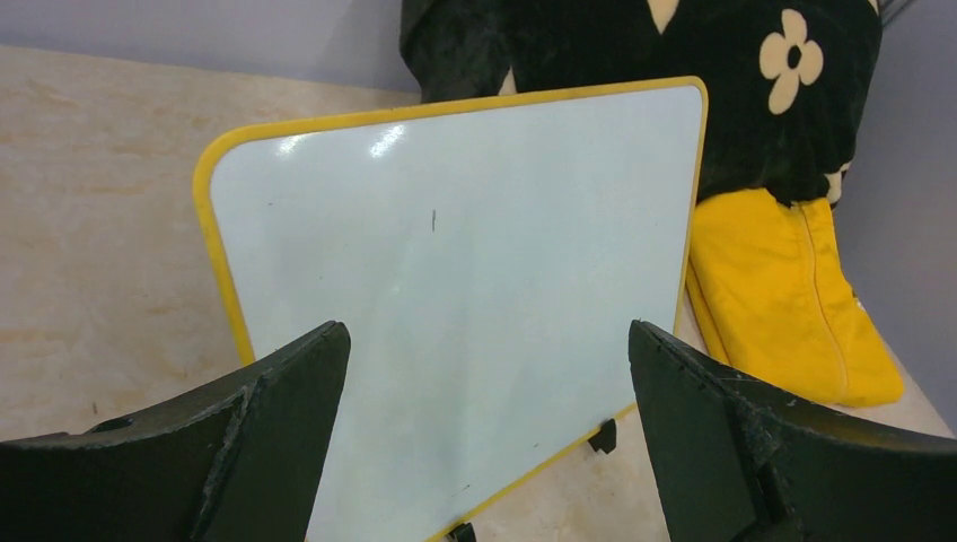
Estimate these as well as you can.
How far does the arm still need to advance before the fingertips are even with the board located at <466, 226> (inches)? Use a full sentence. In the gripper's forward direction, the gap from the tips to the board located at <466, 226> measures 4.2in.
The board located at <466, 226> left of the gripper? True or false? true
